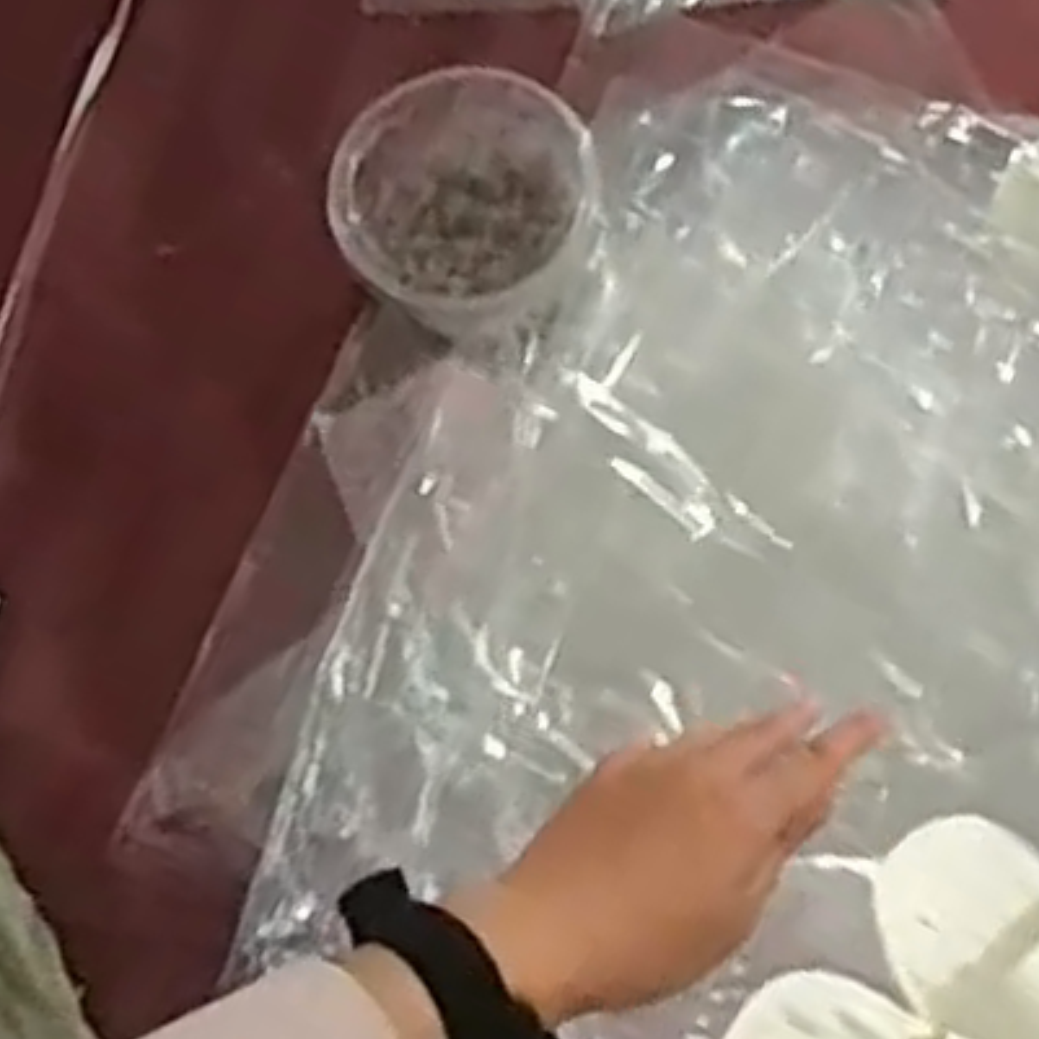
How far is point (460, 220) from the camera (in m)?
0.736
